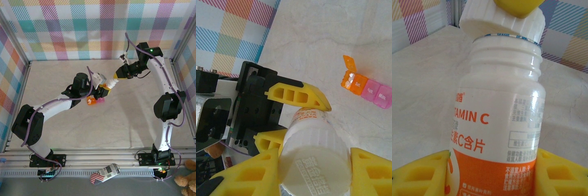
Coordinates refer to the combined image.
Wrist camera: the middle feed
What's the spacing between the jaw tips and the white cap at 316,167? 0.5 inches.
